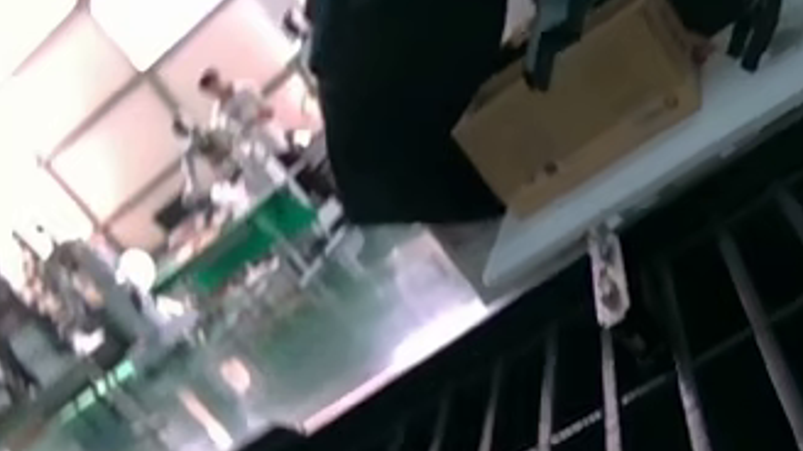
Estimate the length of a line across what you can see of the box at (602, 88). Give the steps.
True size ≈ 34.0 cm
Edge pixels: (480, 171), (687, 32)
Apparent size = √((687 − 480)² + (171 − 32)²) = 249 px
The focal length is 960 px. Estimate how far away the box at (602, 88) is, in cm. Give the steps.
Distance = focal length × true size ÷ apparent size = 960 × 34.0 ÷ 249 = 131.1 cm
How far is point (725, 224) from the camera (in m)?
0.547
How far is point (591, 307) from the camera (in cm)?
56.9
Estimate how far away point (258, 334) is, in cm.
682.1
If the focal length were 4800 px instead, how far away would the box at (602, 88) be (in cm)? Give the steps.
Distance = focal length × true size ÷ apparent size = 4800 × 34.0 ÷ 249 = 655.4 cm
